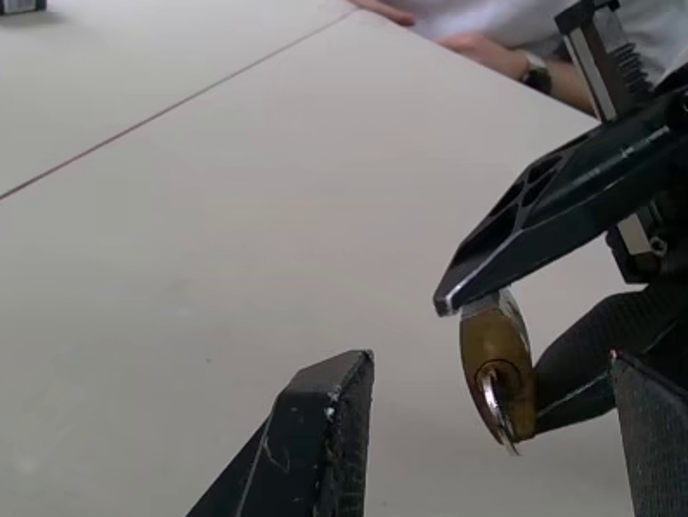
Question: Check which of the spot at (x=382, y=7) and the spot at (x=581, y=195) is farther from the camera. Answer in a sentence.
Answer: The spot at (x=382, y=7) lies farther out.

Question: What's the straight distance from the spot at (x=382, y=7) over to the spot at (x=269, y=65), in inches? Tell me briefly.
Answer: About 11.7 inches apart.

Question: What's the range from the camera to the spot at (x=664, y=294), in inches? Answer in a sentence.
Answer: That's 5.9 inches.

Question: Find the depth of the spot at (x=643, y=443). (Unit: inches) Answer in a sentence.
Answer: The camera is 3.5 inches from the spot at (x=643, y=443).

